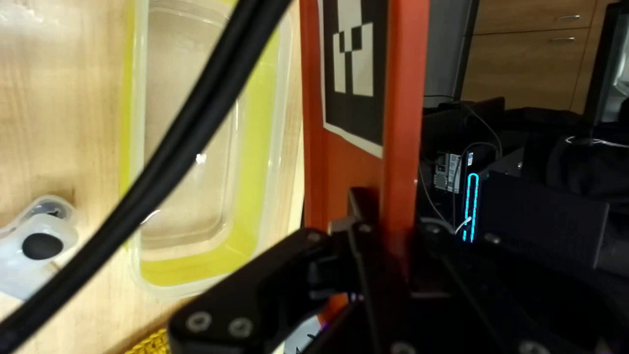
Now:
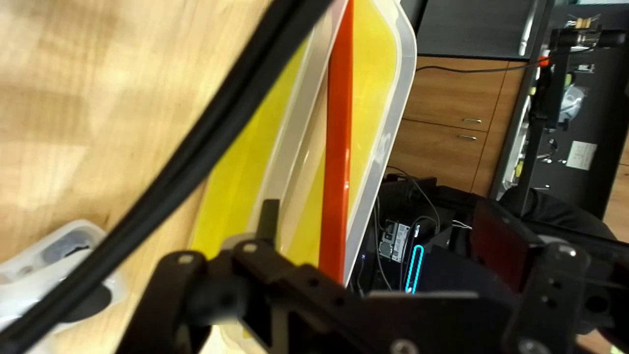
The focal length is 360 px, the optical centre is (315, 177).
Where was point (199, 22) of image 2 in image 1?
[100, 31]
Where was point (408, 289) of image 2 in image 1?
[467, 218]
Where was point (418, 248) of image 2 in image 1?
[473, 176]
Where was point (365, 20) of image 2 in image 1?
out of view
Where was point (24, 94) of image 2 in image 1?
out of view
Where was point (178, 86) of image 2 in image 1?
[99, 85]
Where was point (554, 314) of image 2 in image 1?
on the gripper
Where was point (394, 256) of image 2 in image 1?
[449, 187]
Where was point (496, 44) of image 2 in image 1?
out of view
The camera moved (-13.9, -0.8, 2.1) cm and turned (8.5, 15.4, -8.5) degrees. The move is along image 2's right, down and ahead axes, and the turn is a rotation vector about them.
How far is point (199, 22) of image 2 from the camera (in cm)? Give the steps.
Same point in image 1: (100, 31)
Lens distortion: small
With the camera's turn undone = (100, 31) rotated by (-8.5, -15.4, 8.5) degrees = (-13, 24)
Shift in x = -13 - 199 = -212 px
Pixels from centre = -13 - 315 = -328 px
Depth = (focal length · move right - pixels from centre · move ahead) / shift = (360 · (-13.9) - (-328) · 2.1) / (-212) = (-5004 - (-688.8)) / (-212) = -4315.2 / (-212) = 20.4 cm
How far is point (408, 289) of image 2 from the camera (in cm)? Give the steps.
Same point in image 1: (467, 218)
Lens distortion: small
With the camera's turn undone = (467, 218) rotated by (-8.5, -15.4, 8.5) degrees = (354, 283)
Shift in x = 354 - 408 = -54 px
Pixels from centre = 354 - 315 = 39 px
Depth = (focal length · move right - pixels from centre · move ahead) / shift = (360 · (-13.9) - 39 · 2.1) / (-54) = (-5004 - 81.9) / (-54) = -5085.9 / (-54) = 94.2 cm
